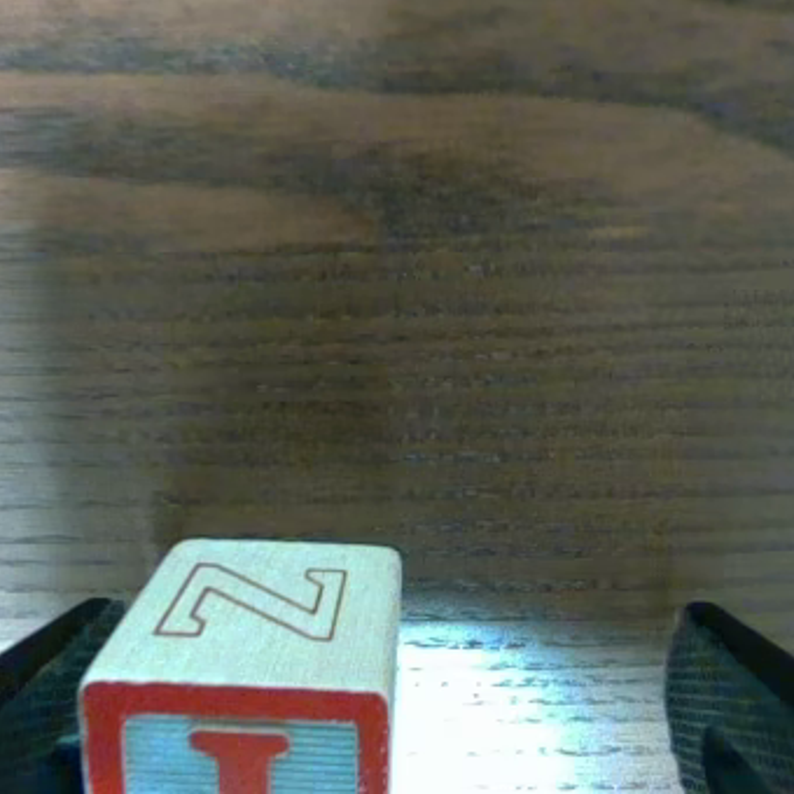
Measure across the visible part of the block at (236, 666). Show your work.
Physical span ~ 2.9 cm
Edge pixels: (89, 666), (395, 666)
Span in the image = 395 - 89 = 306 px
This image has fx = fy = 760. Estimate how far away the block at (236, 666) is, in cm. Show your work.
Depth = focal length * physical span / span in the image = 760 * 2.9 / 306 = 7.2 cm
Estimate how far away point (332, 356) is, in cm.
9.4
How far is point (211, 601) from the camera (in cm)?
8.3
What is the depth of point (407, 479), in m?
0.10
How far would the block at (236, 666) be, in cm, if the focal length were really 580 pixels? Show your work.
Depth = focal length * physical span / span in the image = 580 * 2.9 / 306 = 5.5 cm
